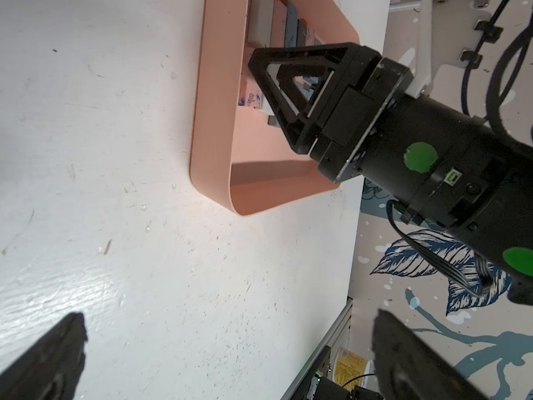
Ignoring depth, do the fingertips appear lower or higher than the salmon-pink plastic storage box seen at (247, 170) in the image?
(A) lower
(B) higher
A

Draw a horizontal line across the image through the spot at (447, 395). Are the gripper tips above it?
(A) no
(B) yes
B

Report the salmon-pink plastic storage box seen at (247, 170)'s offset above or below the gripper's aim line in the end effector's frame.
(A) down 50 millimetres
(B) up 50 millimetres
A

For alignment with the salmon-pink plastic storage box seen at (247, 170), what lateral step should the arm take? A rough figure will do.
right 20 millimetres

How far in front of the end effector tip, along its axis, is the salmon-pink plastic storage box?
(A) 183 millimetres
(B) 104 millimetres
A

